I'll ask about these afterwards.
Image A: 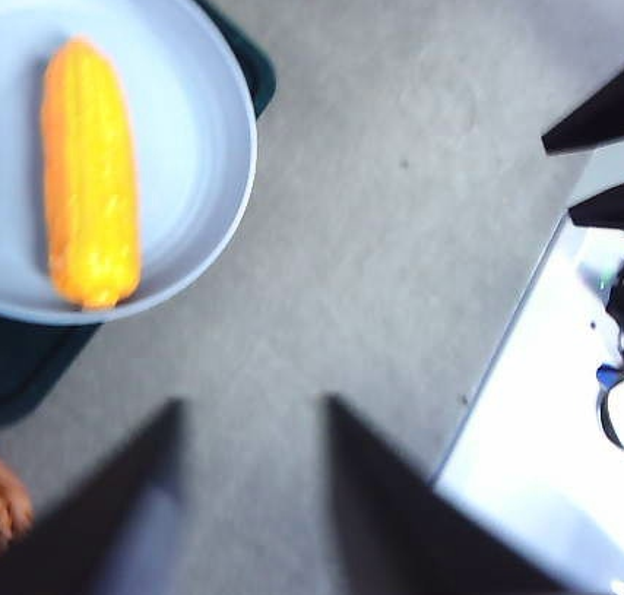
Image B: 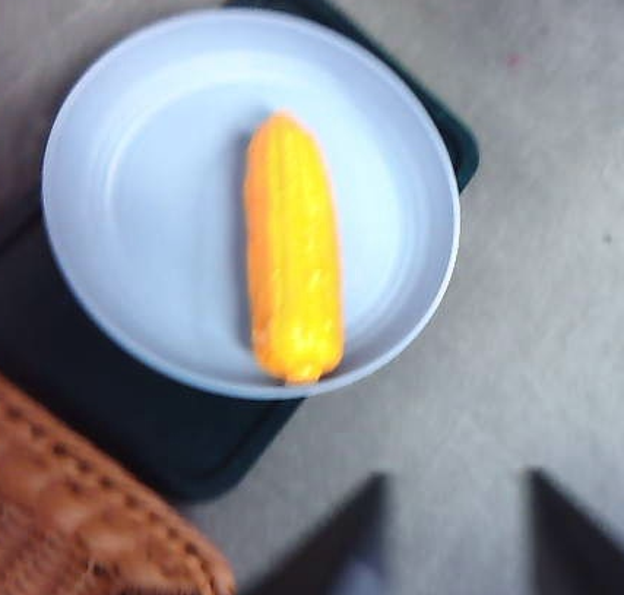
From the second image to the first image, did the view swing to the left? no
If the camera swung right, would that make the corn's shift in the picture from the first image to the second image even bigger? no
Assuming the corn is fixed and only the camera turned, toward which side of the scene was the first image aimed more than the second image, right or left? right
